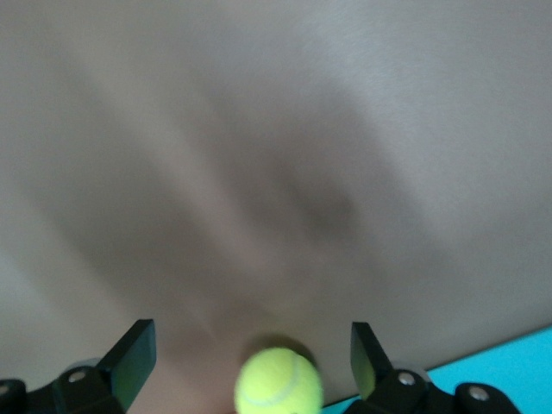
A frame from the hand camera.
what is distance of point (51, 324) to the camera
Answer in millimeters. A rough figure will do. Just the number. 324
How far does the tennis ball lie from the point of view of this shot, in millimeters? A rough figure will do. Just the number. 244
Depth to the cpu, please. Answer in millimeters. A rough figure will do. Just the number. Cpu not found
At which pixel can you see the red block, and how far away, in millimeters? Not found
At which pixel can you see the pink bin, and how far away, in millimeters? Pink bin not found
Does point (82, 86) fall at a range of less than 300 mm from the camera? Yes
